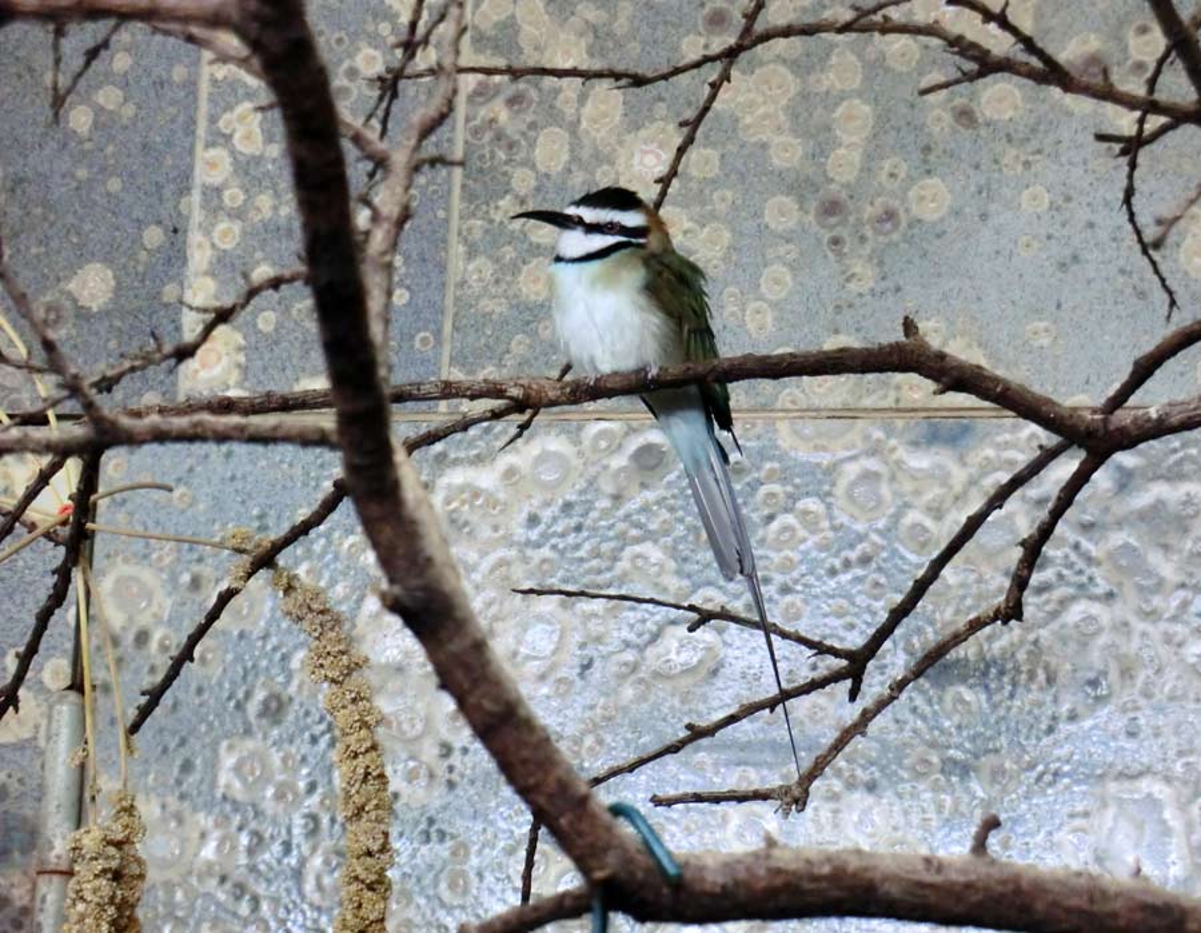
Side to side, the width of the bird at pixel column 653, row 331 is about 2.2 inches.
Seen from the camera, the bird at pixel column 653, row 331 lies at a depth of 37.0 inches.
